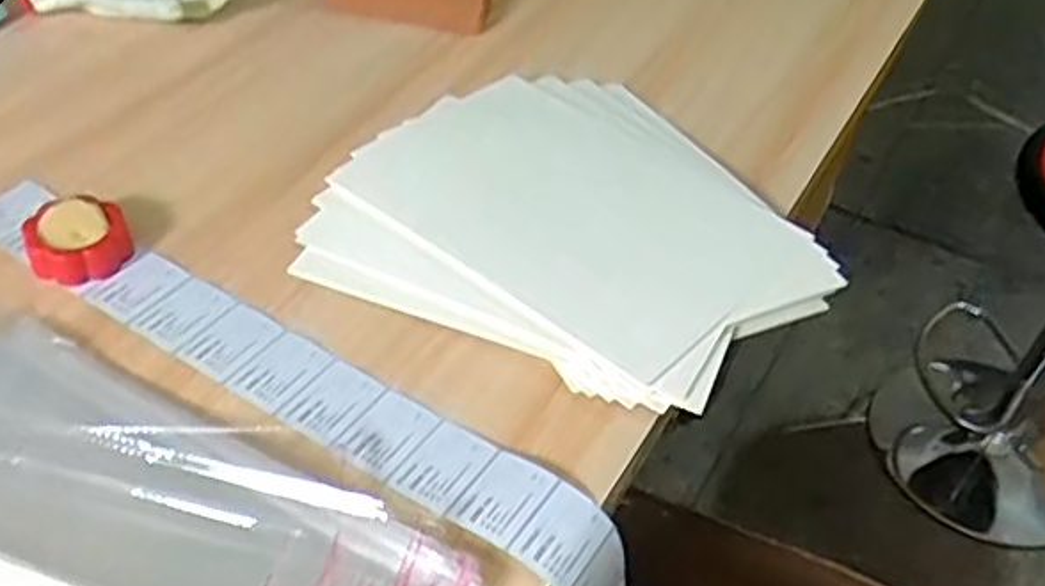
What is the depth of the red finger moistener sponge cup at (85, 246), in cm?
66.6
